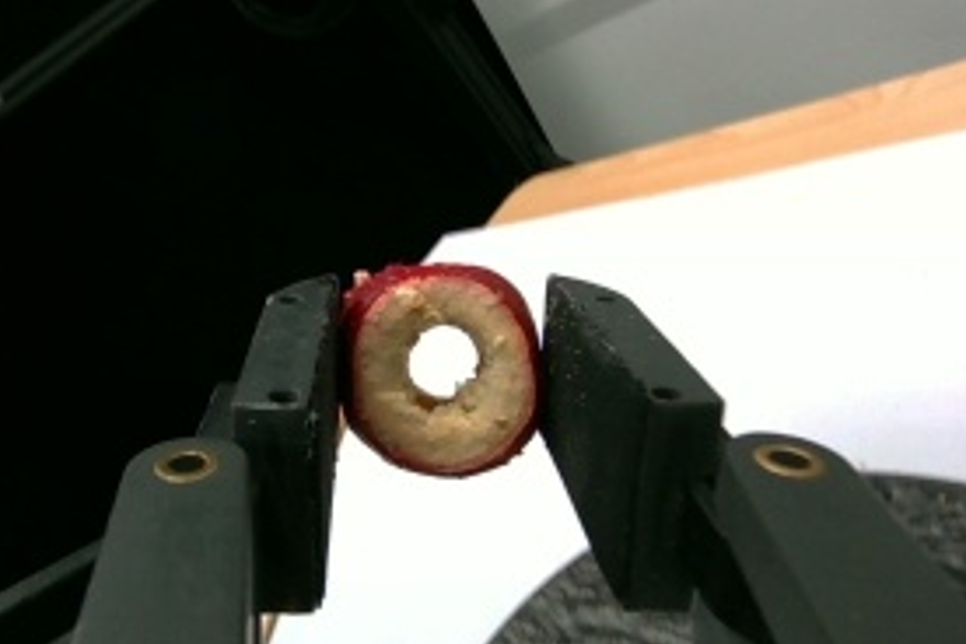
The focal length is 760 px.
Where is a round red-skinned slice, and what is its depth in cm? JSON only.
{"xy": [439, 435], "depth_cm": 8.4}
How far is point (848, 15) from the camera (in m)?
1.348
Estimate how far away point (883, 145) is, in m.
0.361
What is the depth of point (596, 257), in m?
0.443
